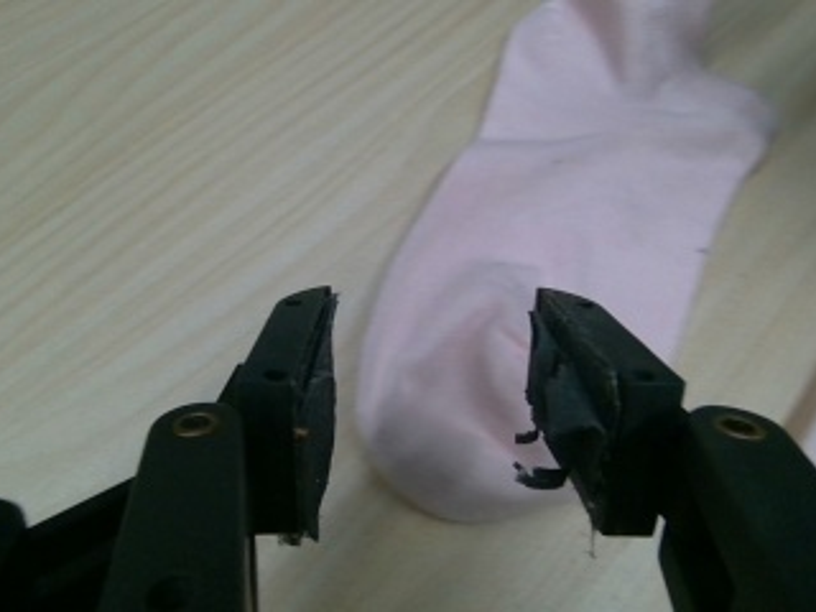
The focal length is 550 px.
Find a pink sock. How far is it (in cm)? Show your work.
Location: (587, 187)
Edge pixels: (439, 189), (683, 317)
Size in pixels = √((683 − 439)² + (317 − 189)²) = 276 px
True size ≈ 8.0 cm
Distance = focal length × true size ÷ size in pixels = 550 × 8.0 ÷ 276 = 15.9 cm
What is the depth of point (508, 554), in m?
0.128
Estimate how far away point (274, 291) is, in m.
0.156
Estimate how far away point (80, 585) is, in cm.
6.2
